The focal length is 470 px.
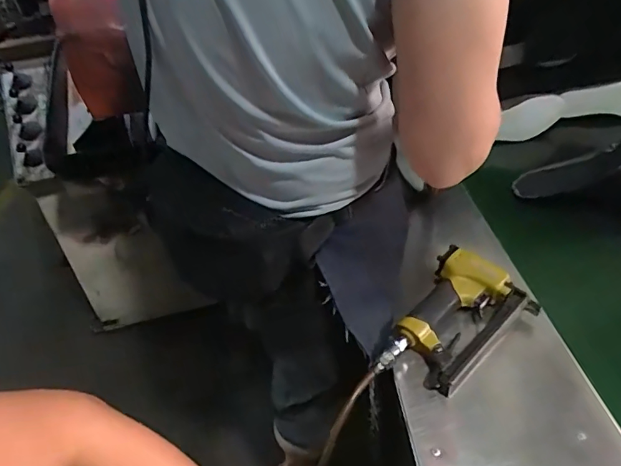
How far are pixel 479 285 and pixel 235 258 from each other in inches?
13.22

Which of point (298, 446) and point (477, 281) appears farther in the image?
point (298, 446)

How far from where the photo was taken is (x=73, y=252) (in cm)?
135.8

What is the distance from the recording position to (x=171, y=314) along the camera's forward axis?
4.772 ft

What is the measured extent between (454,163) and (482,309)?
0.29 m

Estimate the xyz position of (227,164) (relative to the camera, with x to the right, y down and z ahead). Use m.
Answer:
(-0.088, -0.073, 0.495)

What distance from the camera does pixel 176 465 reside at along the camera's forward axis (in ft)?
1.37

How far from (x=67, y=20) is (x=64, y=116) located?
0.38 meters

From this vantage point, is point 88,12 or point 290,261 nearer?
point 290,261

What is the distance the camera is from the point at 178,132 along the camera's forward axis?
57.2cm

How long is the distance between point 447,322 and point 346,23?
40.6cm

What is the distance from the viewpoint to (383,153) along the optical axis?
511 millimetres

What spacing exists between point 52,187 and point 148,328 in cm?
54.8

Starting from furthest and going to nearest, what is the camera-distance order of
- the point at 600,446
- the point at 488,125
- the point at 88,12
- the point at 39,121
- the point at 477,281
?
the point at 39,121 > the point at 88,12 > the point at 477,281 > the point at 600,446 > the point at 488,125

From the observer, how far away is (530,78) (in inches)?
56.01

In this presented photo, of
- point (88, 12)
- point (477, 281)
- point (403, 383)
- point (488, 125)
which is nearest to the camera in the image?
point (488, 125)

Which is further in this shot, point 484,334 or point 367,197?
point 484,334

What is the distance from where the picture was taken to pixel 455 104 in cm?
38.1

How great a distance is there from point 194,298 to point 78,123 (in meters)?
0.58

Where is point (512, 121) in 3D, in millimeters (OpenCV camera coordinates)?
(442, -245, 1018)

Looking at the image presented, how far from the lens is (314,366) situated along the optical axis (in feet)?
2.43

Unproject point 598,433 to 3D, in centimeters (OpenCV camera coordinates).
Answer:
(30.4, 21.2, 49.2)

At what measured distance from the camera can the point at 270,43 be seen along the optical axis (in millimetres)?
454
